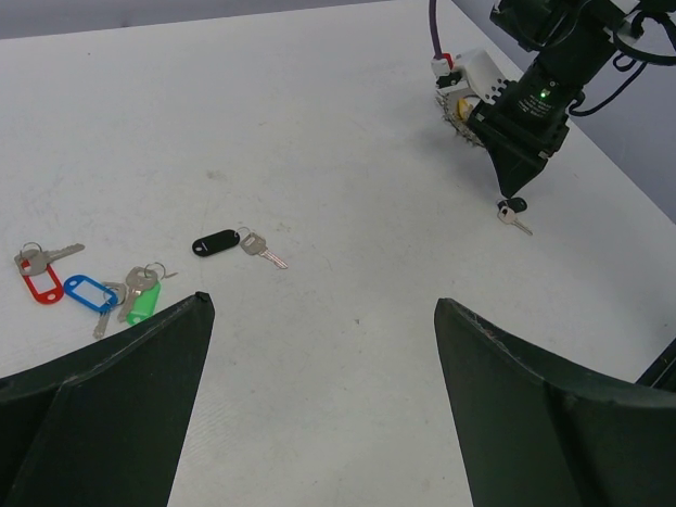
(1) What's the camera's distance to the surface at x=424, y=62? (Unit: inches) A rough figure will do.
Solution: Depth: 27 in.
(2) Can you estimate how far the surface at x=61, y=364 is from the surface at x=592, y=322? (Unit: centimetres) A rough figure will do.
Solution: Straight line: 57 cm.
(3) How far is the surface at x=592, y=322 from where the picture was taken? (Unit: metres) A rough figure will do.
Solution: Estimated at 0.52 m.
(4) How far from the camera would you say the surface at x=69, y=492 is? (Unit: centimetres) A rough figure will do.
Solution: Close to 7 cm.
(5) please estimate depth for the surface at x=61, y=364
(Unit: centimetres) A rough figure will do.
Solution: It's roughly 9 cm from the lens.
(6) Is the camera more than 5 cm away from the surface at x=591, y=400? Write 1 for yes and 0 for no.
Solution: 1
